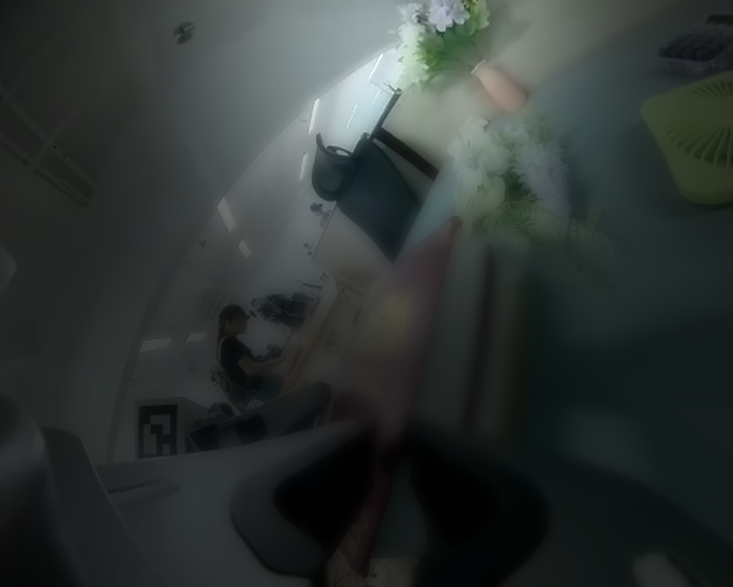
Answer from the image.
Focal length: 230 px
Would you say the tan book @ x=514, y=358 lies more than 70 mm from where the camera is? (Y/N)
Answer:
Y
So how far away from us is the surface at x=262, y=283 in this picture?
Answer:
5279 mm
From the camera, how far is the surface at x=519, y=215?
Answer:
164 mm
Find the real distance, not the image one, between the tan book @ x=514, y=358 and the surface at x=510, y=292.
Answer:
54 mm
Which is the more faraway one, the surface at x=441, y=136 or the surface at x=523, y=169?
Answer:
The surface at x=441, y=136
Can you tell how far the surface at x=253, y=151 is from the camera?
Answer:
2230 mm
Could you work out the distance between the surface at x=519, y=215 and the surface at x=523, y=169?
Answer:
57 mm
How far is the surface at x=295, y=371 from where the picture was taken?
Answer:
1238 mm
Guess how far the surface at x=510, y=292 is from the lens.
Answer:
167 mm
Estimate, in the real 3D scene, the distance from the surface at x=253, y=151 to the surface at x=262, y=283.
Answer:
3531 mm
